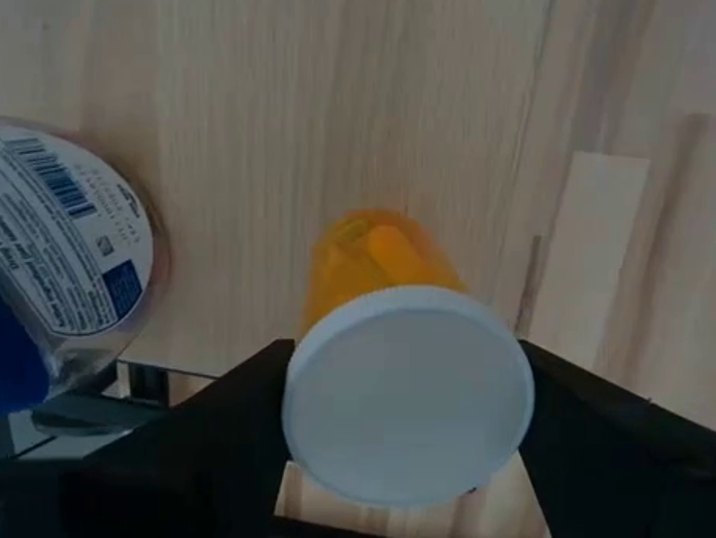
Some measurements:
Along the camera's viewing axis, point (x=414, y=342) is 8 cm out.
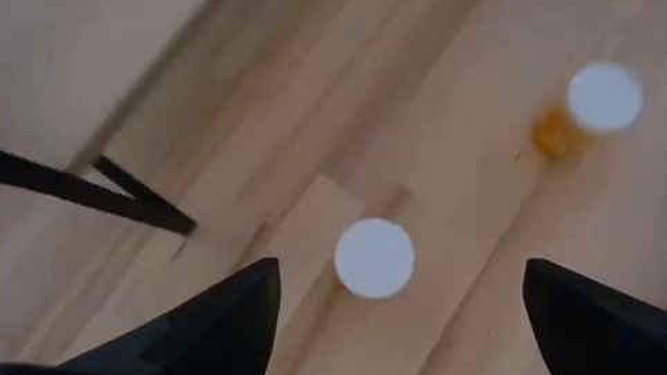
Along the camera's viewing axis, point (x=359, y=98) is 34 cm out.
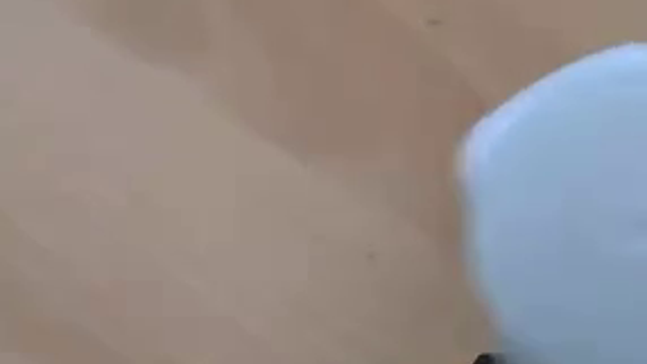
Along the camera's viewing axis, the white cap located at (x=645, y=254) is 9 cm out.
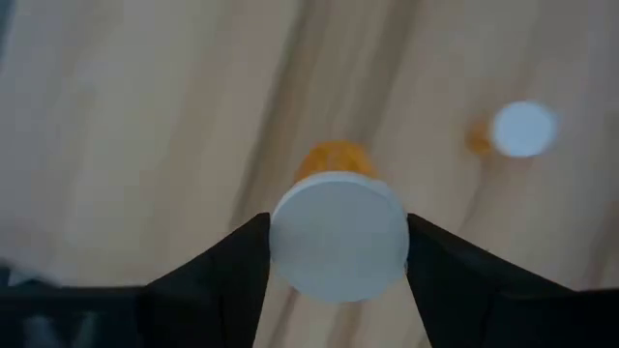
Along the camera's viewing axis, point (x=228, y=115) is 20 cm out.
